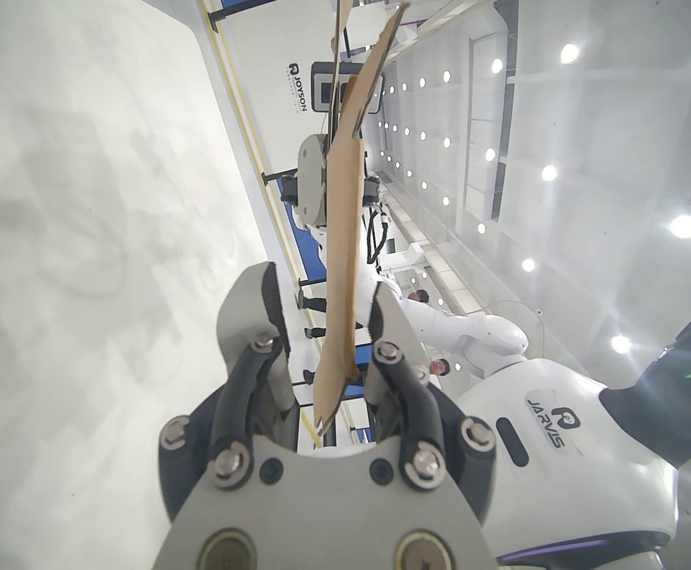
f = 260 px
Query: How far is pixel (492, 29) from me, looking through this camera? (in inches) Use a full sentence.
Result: Pixel (492, 29) sits 138.6 inches from the camera.
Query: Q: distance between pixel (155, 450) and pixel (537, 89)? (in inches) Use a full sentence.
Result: The distance of pixel (155, 450) from pixel (537, 89) is about 201.0 inches.
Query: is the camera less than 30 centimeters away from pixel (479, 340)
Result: nope
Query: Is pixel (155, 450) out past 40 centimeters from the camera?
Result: nope
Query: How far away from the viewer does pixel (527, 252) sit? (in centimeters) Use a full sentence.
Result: Pixel (527, 252) sits 410.2 centimeters from the camera.
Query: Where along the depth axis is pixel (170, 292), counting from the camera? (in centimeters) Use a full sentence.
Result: The z-distance from the camera to pixel (170, 292) is 29.5 centimeters.
